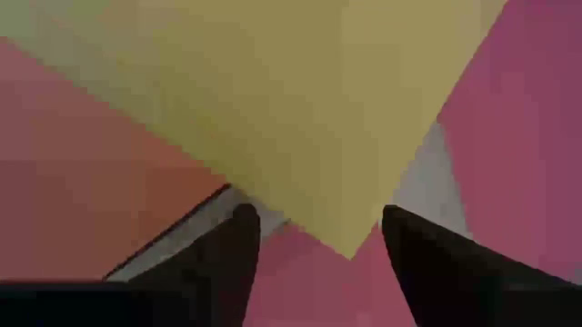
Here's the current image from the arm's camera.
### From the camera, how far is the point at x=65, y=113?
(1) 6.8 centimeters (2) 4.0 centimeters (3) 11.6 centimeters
(1) 6.8 centimeters

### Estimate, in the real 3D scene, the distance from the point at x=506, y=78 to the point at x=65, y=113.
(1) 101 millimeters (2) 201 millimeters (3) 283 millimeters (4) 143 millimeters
(2) 201 millimeters

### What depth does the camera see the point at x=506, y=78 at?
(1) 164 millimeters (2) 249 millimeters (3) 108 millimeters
(1) 164 millimeters

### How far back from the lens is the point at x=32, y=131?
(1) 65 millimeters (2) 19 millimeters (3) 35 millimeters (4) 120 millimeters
(1) 65 millimeters

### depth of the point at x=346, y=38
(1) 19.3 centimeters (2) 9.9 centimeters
(2) 9.9 centimeters

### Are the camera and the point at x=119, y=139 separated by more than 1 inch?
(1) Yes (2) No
(1) Yes

